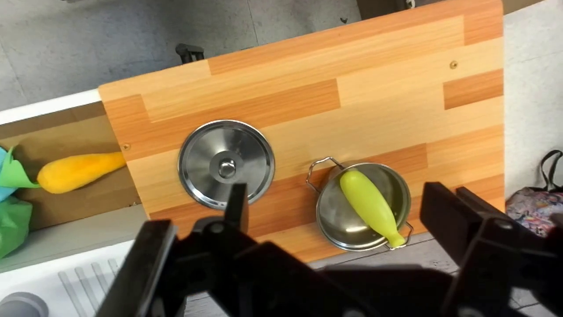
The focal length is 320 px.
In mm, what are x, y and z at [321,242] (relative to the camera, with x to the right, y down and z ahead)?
(47, 96, 372)

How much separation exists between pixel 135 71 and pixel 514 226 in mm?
888

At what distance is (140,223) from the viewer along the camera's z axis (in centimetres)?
38.6

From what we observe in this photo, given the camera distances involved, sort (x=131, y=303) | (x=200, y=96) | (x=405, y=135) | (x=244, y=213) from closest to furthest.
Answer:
(x=131, y=303)
(x=244, y=213)
(x=200, y=96)
(x=405, y=135)

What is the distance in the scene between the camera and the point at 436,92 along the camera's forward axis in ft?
1.09

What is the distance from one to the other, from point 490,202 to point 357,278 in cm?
36.2

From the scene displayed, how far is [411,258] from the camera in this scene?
348mm

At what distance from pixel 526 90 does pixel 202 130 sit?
40.65 inches

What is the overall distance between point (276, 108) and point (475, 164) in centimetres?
23.2

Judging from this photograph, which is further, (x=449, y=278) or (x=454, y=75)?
(x=454, y=75)

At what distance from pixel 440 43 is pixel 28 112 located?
40.7 cm

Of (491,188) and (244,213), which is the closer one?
(244,213)

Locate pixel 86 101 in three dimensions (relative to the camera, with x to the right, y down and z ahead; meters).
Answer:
(-0.189, -0.056, 0.313)

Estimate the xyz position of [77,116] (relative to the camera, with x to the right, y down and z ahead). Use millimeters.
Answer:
(-243, -51, 384)

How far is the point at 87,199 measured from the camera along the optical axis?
43.2 cm

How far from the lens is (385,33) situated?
310mm

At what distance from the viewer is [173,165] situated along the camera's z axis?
0.33m

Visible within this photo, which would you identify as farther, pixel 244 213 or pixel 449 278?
pixel 244 213

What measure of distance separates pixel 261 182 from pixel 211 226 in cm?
22.7

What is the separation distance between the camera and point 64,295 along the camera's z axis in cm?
35.7

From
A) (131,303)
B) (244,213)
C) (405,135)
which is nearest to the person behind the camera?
(131,303)

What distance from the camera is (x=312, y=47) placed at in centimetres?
30.7

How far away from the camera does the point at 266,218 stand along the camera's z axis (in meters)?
0.36
